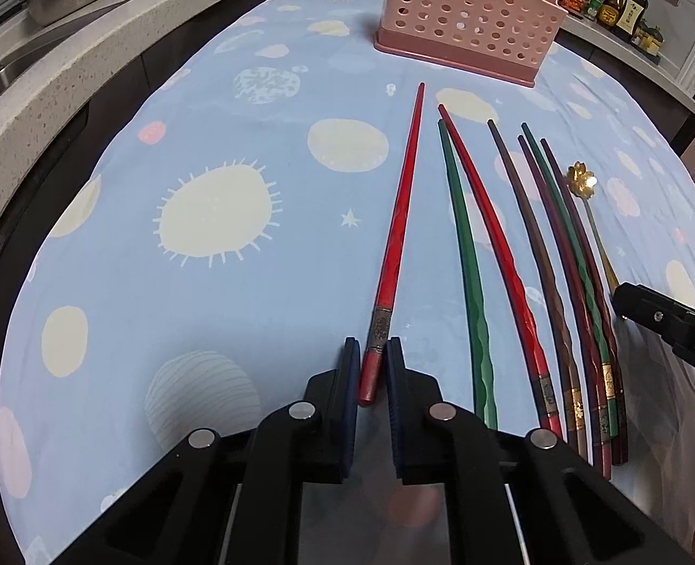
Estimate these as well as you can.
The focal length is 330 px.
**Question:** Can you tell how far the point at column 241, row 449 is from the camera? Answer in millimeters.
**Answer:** Along the camera's viewing axis, the point at column 241, row 449 is 72 mm out.

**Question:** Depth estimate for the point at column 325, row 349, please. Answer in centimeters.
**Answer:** Seen from the camera, the point at column 325, row 349 lies at a depth of 12.7 cm.

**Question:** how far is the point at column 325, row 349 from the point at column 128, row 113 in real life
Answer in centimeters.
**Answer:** Taking depth into account, the point at column 128, row 113 and the point at column 325, row 349 are 30.3 cm apart.

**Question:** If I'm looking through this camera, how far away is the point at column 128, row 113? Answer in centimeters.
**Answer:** From where the picture was taken, the point at column 128, row 113 is about 24.0 cm away.

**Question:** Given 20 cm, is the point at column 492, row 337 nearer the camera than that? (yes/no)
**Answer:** yes

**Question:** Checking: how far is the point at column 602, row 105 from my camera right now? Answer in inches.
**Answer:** From where the picture was taken, the point at column 602, row 105 is about 11.7 in away.

